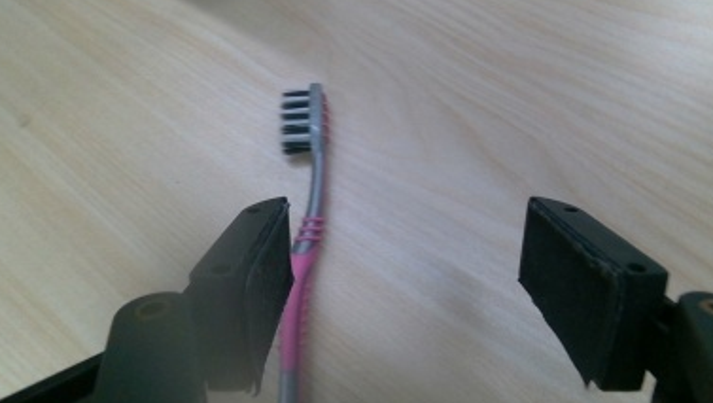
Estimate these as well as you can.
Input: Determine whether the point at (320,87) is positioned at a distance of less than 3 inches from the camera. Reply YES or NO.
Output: NO
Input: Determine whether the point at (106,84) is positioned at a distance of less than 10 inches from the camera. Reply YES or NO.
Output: YES
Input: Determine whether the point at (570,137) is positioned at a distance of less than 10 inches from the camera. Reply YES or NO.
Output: YES
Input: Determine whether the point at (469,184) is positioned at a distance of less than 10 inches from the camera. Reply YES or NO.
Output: YES
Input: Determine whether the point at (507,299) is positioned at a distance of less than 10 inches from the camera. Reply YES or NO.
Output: YES
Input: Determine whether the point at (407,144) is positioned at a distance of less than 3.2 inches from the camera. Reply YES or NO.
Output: NO
